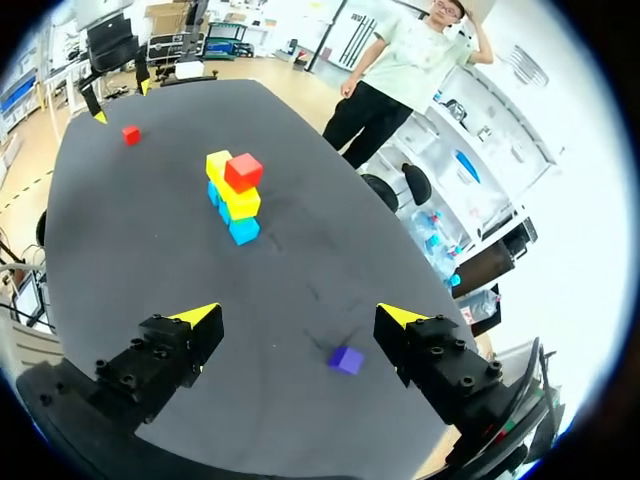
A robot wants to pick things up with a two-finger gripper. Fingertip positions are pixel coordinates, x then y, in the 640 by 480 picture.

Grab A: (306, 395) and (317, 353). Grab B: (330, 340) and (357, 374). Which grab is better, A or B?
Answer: B

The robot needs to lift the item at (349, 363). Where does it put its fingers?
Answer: [[336, 388], [345, 333]]

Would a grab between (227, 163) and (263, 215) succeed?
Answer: Yes

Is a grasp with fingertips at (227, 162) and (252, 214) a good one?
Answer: Yes

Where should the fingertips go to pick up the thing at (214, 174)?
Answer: [[207, 185], [265, 174]]

